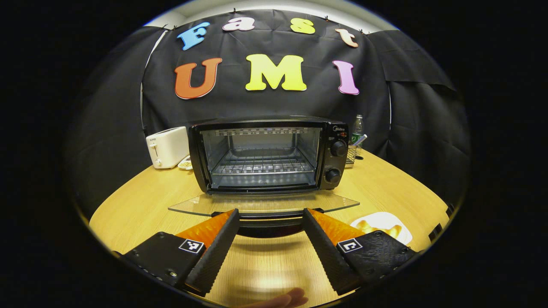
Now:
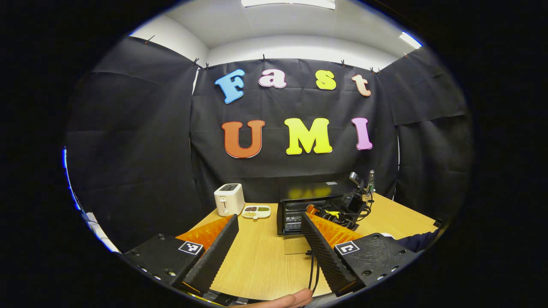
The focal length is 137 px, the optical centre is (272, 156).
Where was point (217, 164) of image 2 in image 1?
[165, 109]
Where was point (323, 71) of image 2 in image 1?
[300, 19]
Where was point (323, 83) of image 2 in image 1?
[299, 27]
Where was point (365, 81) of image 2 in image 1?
[352, 35]
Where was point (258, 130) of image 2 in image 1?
[213, 67]
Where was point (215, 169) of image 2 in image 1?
[163, 114]
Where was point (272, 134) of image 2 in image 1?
[229, 69]
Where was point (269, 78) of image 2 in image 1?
[236, 23]
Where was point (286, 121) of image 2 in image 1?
[248, 57]
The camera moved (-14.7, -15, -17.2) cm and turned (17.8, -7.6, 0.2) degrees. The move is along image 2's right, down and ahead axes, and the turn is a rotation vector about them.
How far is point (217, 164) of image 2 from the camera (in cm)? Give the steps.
In image 1: (165, 109)
Lens distortion: too large to triangulate
Estimated depth ≈ 89.6 cm
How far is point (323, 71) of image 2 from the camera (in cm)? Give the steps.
In image 1: (300, 19)
Lens distortion: too large to triangulate
Estimated depth ≈ 91.0 cm
